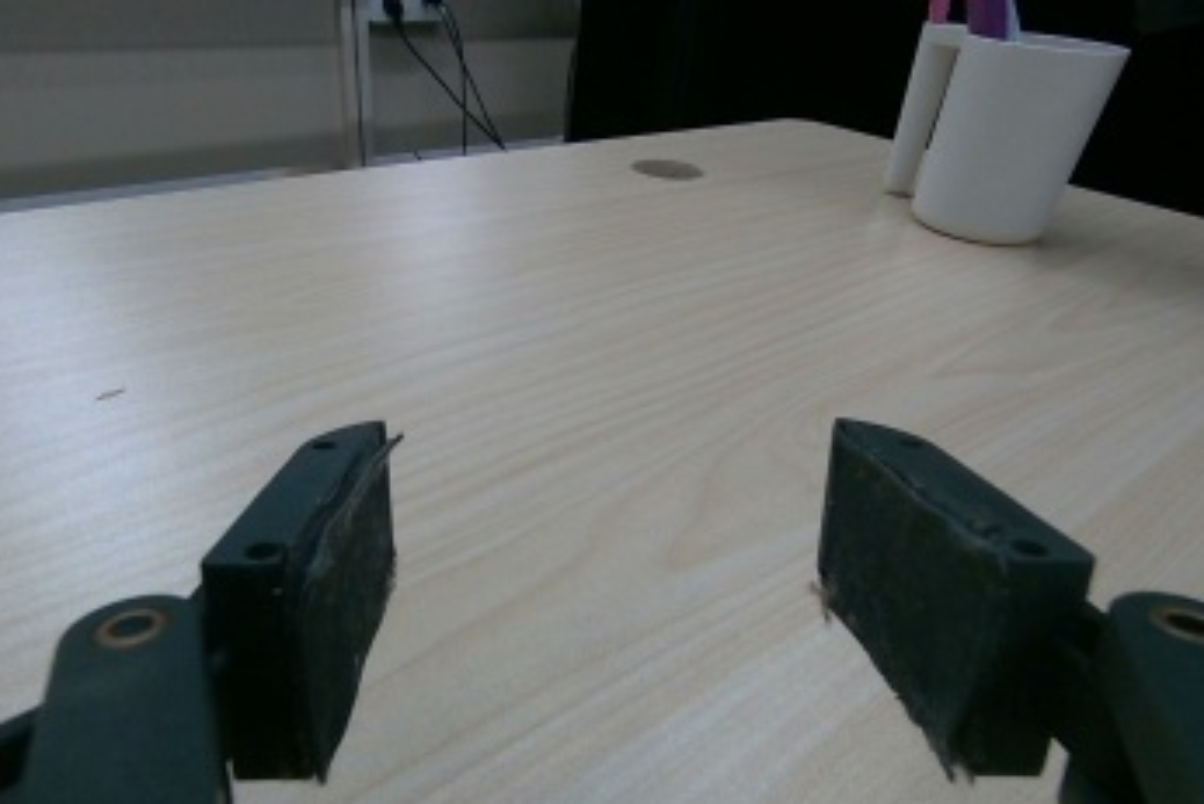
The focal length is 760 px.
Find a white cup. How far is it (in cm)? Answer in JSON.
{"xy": [1024, 88], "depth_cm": 36.0}
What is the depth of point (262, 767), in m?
0.072
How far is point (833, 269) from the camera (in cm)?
36.5
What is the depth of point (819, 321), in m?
0.313
